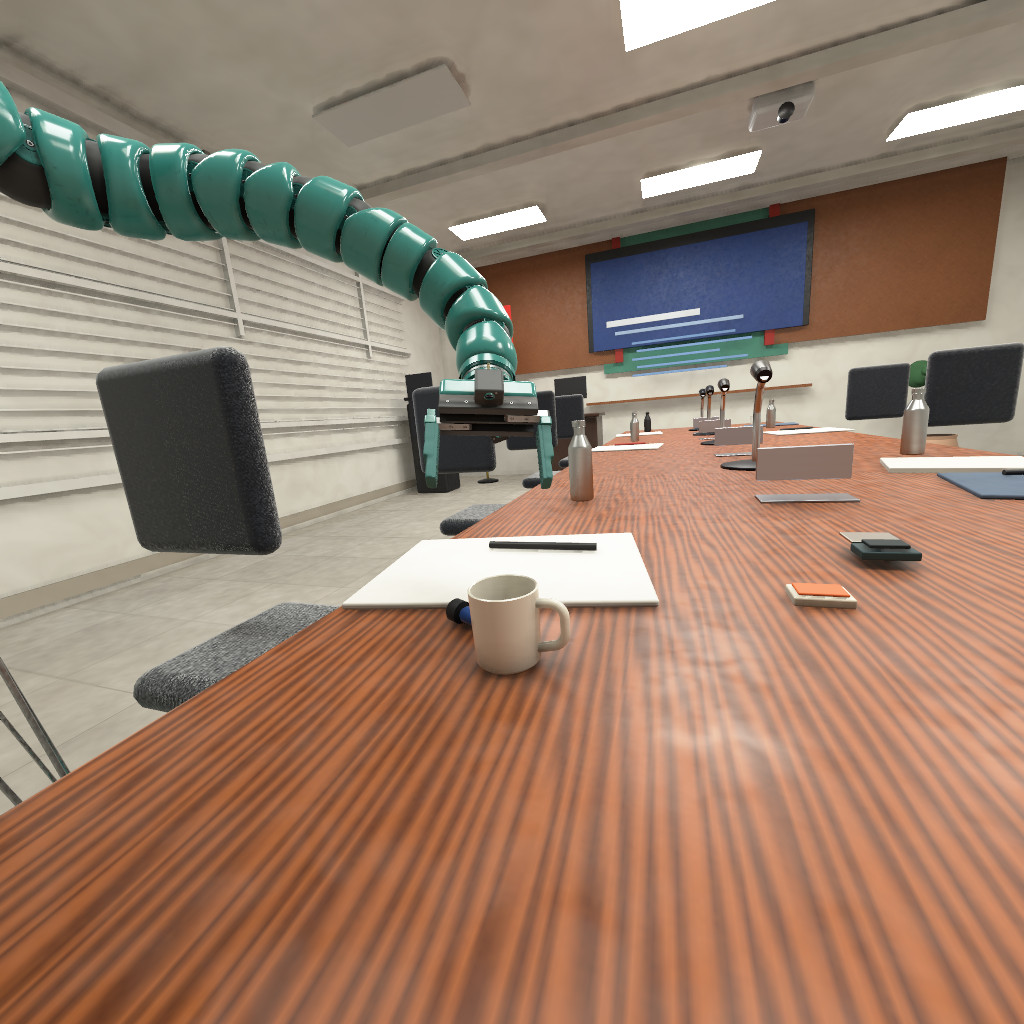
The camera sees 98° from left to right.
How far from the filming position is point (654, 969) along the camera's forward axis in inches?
8.61

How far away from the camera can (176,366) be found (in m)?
0.931

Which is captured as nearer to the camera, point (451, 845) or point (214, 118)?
point (451, 845)

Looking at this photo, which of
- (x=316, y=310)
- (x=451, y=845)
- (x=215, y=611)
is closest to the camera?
(x=451, y=845)

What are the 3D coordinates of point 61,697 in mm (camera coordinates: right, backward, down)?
(-1934, -1890, 796)

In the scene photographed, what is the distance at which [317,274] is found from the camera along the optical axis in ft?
17.138

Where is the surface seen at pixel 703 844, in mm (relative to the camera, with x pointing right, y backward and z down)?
(121, -278, 210)

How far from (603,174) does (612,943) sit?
20.138ft

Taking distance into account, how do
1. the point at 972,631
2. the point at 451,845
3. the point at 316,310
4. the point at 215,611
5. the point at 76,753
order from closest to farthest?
the point at 451,845 < the point at 972,631 < the point at 76,753 < the point at 215,611 < the point at 316,310

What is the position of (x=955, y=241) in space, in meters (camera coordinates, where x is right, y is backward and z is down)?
(5.514, -5.472, -3.363)

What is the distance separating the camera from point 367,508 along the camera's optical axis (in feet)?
19.222

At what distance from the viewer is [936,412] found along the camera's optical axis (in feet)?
8.939

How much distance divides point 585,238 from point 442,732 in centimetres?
761.2

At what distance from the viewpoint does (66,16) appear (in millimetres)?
2611

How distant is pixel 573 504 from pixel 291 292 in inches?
196.62

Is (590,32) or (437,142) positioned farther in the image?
(437,142)

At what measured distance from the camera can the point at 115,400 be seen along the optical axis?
1013 mm

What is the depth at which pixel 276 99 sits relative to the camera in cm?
338.4

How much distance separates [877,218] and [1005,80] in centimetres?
185.0

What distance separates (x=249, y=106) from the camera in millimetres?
3432

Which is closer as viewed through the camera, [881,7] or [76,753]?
[76,753]

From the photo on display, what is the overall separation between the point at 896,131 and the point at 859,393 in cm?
286.3

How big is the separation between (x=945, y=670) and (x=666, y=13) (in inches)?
164.64
